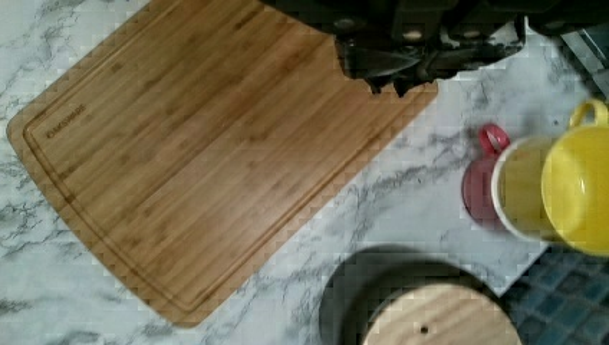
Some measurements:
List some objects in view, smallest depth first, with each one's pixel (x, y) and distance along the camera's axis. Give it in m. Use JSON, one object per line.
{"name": "round wooden lid", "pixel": [431, 314], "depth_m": 0.363}
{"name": "black pot", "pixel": [371, 279], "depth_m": 0.405}
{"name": "yellow mug", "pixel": [575, 174], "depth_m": 0.435}
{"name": "wooden cutting board", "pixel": [198, 137], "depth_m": 0.489}
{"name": "red mug", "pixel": [477, 194], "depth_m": 0.496}

